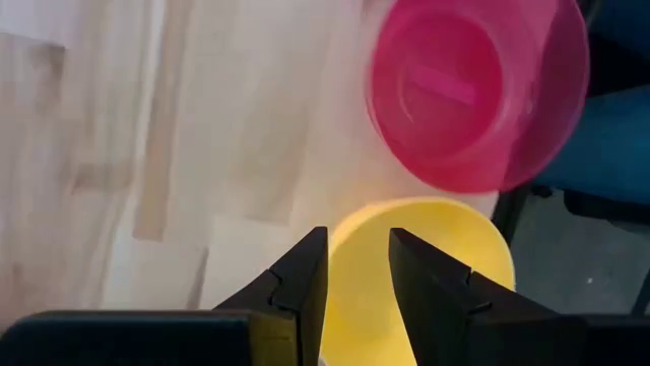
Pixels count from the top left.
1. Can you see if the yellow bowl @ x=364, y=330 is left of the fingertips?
No.
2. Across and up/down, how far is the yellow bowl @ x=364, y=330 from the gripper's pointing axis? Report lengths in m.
0.014 to the right and 0.105 down
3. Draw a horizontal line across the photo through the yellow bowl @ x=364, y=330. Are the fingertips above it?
Yes.
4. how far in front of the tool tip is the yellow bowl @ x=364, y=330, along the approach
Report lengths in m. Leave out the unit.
0.071
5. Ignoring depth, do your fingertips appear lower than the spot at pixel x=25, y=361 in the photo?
No.
